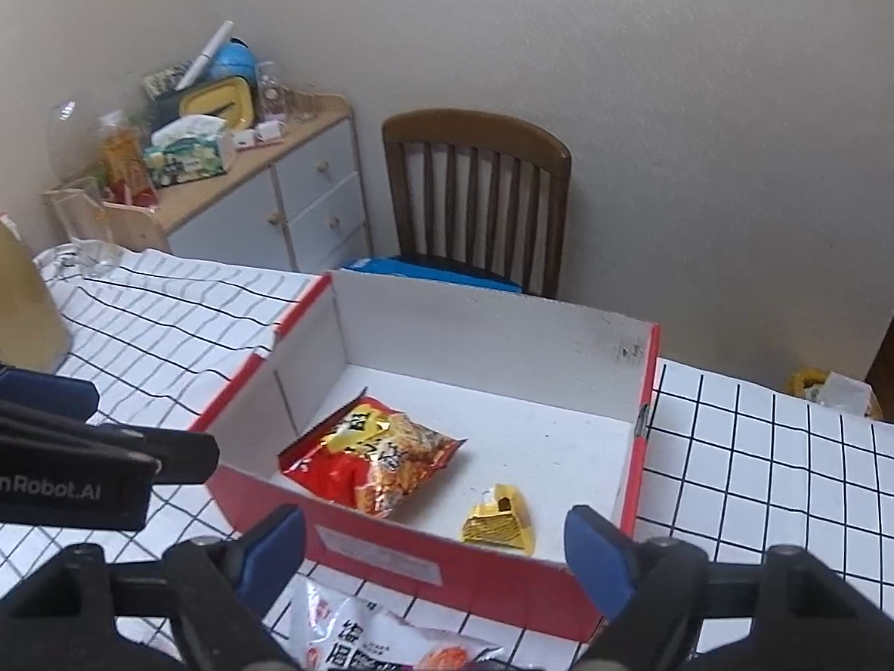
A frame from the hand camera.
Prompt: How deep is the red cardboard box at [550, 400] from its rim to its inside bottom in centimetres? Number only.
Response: 10.2

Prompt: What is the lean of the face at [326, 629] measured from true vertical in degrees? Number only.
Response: 85

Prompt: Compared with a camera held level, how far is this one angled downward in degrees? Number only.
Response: 39

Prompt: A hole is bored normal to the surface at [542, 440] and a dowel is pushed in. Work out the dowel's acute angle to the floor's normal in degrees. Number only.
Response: 2

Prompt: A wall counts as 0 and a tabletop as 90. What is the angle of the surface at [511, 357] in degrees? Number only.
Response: 3

